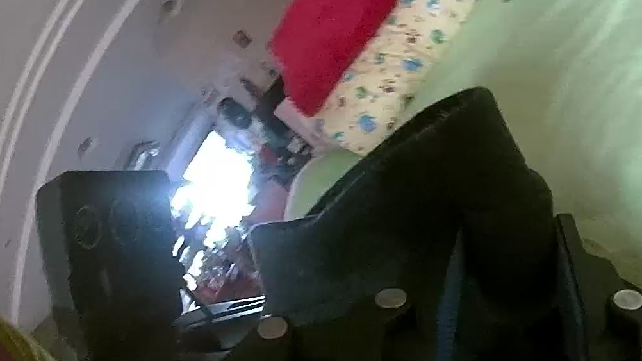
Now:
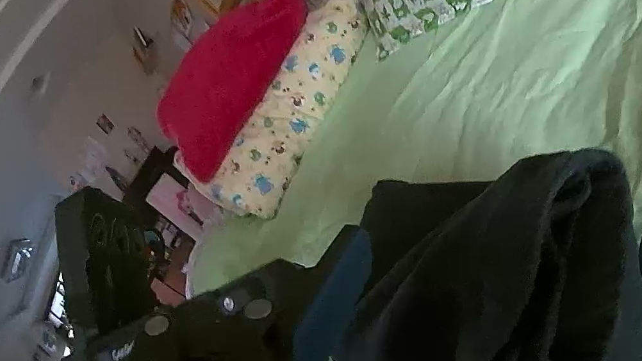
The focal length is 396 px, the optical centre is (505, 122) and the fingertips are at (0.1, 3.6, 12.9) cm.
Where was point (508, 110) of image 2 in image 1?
[615, 104]
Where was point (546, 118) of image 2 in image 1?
out of view
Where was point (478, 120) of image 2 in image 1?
[579, 107]
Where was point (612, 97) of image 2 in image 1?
out of view
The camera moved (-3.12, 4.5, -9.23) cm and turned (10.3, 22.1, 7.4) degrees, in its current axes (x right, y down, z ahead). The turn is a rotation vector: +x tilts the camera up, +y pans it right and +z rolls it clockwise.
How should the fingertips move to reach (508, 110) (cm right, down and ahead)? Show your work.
Same point in image 1: (615, 104)
Lens distortion: small
Without the rotation = (615, 104) rotated by (-10.3, -22.1, -7.4) degrees = (461, 172)
Shift in y = 172 - 110 = 62 px
Pixels from centre = 172 - 122 = 50 px
Depth = (focal length · move down - pixels from centre · move ahead) / shift = (396 · 4.5 - 50 · (-9.23)) / 62 = (1782 - (-461.5)) / 62 = 2243.5 / 62 = 36.2 cm
Right of the camera = (x - centre x) · depth / focal length = (508 - 505) · 36.2 / 396 = 0.3 cm
Down from the camera = (y - centre y) · depth / focal length = (110 - 122) · 36.2 / 396 = -1.1 cm
From the fingertips = (right, down, depth) - fingertips = (0.3, -1.1, 36.2) - (0.1, 3.6, 12.9) = (0.2, -4.7, 23.3) cm
If I closed now, would that point be between the fingertips? no
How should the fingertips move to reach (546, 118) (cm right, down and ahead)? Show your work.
Same point in image 1: out of view, so can't triangulate
Depth ≈ 33.3 cm
Right of the camera = (x - centre x) · depth / focal length = (546 - 505) · 33.3 / 396 = 3.4 cm
Down from the camera = (y - centre y) · depth / focal length = (118 - 122) · 33.3 / 396 = -0.3 cm
From the fingertips = (right, down, depth) - fingertips = (3.4, -0.3, 33.3) - (0.1, 3.6, 12.9) = (3.3, -3.9, 20.4) cm
If I closed now, would that point be between the fingertips? no
